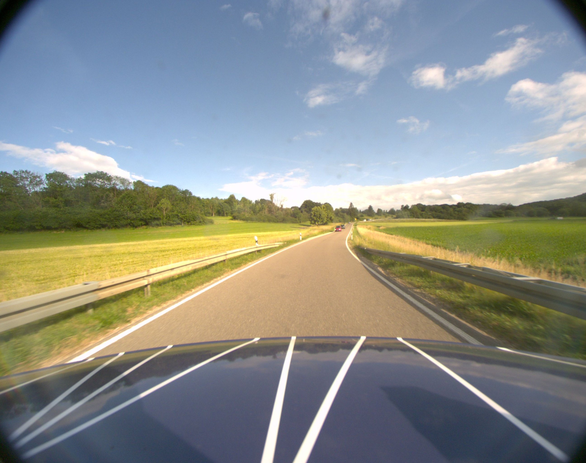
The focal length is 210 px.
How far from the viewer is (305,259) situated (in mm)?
11686

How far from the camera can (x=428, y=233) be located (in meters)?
53.8

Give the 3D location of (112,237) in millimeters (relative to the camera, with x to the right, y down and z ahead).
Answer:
(-58436, 1030, 66013)

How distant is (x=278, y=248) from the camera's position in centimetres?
1690

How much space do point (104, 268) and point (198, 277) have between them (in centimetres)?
2341

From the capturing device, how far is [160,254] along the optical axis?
97.2 ft

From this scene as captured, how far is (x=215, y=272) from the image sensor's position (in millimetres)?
7622

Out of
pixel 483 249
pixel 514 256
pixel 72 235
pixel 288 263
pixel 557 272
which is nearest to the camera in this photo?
pixel 288 263

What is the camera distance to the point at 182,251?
3215 centimetres

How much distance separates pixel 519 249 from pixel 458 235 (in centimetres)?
2156

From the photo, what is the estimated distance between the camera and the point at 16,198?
77898 mm

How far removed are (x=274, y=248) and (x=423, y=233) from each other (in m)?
53.9

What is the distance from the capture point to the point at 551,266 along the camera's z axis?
1562 centimetres

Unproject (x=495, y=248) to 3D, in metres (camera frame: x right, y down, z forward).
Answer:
(26.39, 1.97, 26.99)

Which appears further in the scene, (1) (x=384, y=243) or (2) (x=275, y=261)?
(1) (x=384, y=243)

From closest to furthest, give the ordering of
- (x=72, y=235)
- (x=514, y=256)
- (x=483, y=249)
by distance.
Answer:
1. (x=514, y=256)
2. (x=483, y=249)
3. (x=72, y=235)

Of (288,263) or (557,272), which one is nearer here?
(288,263)

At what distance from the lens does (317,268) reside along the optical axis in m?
9.18

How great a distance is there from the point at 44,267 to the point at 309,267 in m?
32.8

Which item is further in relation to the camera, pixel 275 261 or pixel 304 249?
pixel 304 249

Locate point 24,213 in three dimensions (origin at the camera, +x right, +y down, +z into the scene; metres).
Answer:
(-93.78, -7.03, 71.44)

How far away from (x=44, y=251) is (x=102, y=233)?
42130 mm

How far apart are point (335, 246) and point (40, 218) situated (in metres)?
112
